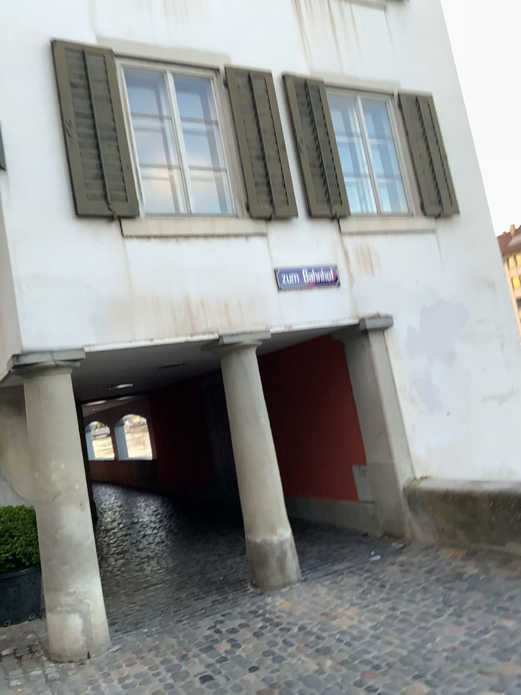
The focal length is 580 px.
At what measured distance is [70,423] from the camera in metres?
4.36

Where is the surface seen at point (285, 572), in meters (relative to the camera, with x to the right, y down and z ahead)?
(0.21, 1.91, 4.75)

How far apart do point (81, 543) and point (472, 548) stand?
3.22 metres

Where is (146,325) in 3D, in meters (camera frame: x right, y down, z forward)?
(-0.93, -0.12, 4.79)

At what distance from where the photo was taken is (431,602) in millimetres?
4004

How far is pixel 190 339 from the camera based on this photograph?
16.2ft

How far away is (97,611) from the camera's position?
4.20 m

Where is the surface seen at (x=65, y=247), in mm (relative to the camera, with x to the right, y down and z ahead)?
(-1539, -736, 4598)

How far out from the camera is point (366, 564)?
4949 mm

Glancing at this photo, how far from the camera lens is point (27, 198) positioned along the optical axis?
4.49 m

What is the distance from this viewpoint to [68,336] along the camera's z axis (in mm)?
4465

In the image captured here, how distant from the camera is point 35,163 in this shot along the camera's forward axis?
14.9 feet

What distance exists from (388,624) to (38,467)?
2680mm

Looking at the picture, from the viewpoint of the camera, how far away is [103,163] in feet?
15.6

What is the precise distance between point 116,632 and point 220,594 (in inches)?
34.5
